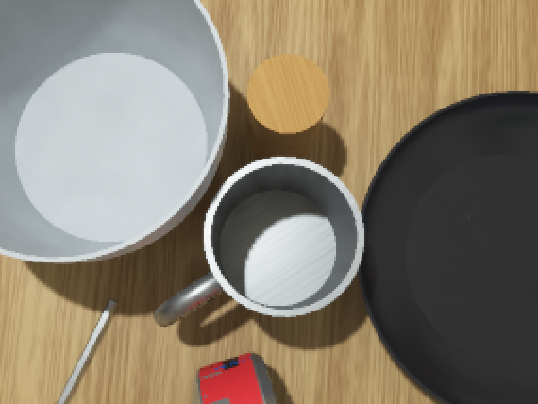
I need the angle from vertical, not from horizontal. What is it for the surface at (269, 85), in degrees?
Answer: 90 degrees
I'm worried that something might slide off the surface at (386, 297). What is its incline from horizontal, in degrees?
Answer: 30 degrees
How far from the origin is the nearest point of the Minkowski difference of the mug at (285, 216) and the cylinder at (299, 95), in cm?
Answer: 1.1 centimetres
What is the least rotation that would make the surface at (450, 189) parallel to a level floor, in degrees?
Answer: 0 degrees
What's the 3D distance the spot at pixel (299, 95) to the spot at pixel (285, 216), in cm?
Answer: 8.6 centimetres
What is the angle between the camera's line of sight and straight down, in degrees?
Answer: 8 degrees
